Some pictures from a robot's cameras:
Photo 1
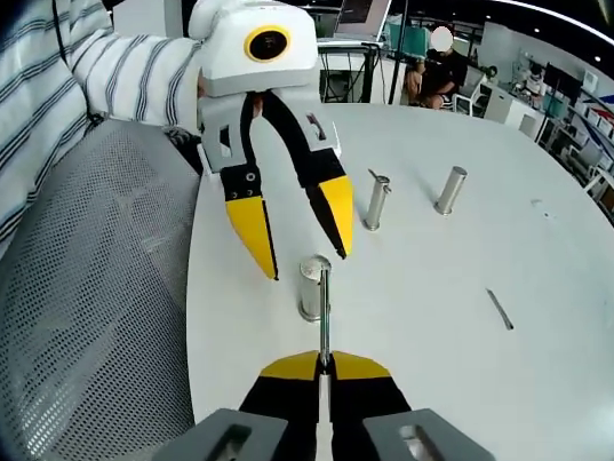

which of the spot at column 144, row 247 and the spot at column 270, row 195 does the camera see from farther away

spot at column 270, row 195

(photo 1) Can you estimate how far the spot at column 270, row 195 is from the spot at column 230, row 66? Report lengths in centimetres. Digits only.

19.3

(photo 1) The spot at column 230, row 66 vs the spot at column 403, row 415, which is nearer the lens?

spot at column 403, row 415

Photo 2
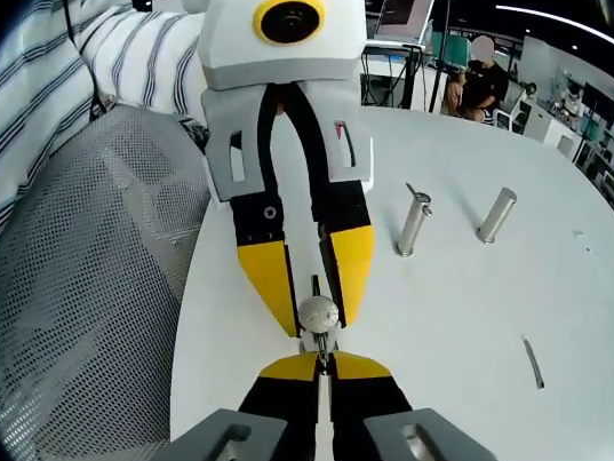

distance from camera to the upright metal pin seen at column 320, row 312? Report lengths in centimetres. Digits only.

10.5

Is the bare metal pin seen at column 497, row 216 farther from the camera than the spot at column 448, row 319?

yes

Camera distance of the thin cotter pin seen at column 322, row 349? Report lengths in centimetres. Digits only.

10.8

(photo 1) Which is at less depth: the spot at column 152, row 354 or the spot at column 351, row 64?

spot at column 152, row 354

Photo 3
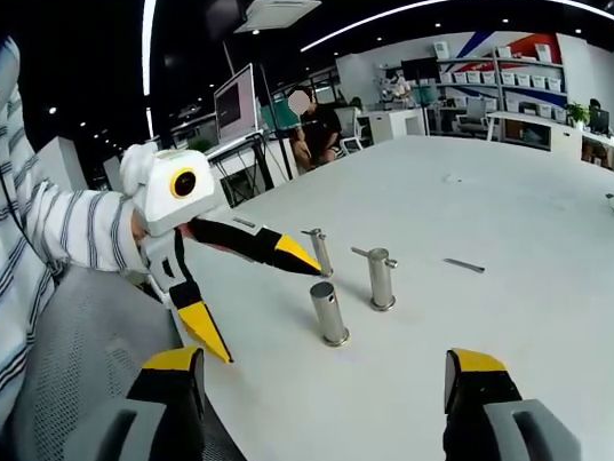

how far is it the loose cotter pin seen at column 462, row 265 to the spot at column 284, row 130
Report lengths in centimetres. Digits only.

193.9

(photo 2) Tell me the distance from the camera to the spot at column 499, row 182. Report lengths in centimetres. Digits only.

30.6

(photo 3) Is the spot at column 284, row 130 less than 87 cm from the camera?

no

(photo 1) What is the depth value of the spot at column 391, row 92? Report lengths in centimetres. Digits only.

169.9

